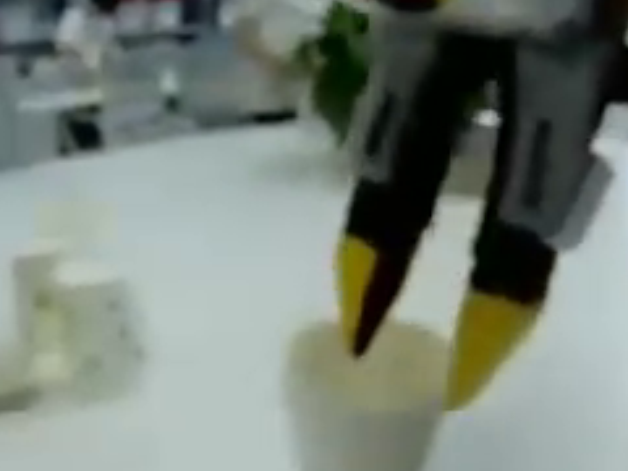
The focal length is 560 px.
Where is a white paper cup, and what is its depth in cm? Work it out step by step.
Position in the image: (362, 414)
Endpoints: (291, 415), (434, 431)
Size in the image = √((434 − 291)² + (431 − 415)²) = 144 px
Actual size ≈ 5.6 cm
Distance = focal length × actual size / size in the image = 560 × 5.6 / 144 = 21.8 cm
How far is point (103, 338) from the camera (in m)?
0.334
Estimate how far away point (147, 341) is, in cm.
42.2
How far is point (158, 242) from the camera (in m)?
0.628
